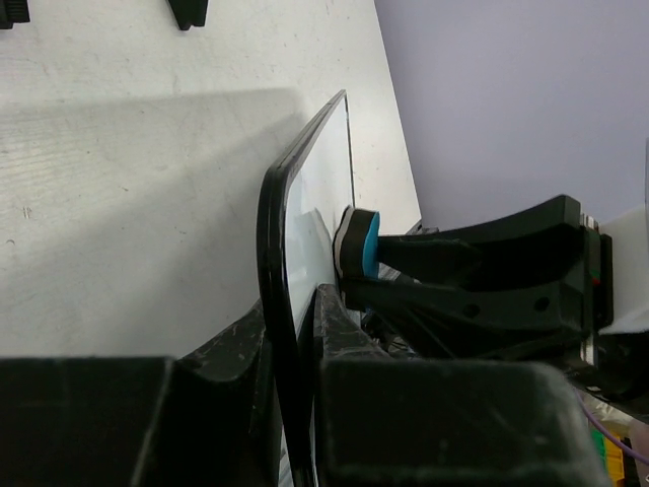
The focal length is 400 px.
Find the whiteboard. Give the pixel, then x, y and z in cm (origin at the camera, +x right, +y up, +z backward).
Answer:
(275, 233), at (-1.0, 0.3, -9.3)

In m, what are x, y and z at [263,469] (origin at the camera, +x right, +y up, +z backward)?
(-0.010, -0.043, -0.076)

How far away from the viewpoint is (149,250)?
0.303 meters

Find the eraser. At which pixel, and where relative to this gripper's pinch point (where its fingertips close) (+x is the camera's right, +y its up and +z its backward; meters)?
[362,244], offset (0.030, 0.018, -0.068)

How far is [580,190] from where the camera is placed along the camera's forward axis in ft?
2.228

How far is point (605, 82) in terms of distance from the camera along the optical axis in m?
0.610

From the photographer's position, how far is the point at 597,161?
65.1cm

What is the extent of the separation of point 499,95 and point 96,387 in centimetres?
78.8

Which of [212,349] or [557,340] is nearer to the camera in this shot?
[212,349]

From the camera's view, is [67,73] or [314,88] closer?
[67,73]

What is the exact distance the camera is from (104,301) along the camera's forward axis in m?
0.272

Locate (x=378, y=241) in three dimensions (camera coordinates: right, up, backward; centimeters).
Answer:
(3.8, 0.3, -24.5)

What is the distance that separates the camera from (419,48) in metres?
0.726

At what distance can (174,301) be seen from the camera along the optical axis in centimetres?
31.9

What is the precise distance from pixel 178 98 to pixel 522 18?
1.940 feet

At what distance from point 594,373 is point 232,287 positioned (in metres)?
0.280

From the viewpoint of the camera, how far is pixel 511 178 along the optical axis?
0.727 metres

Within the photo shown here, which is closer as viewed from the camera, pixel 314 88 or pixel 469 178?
pixel 314 88

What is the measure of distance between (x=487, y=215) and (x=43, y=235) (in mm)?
733
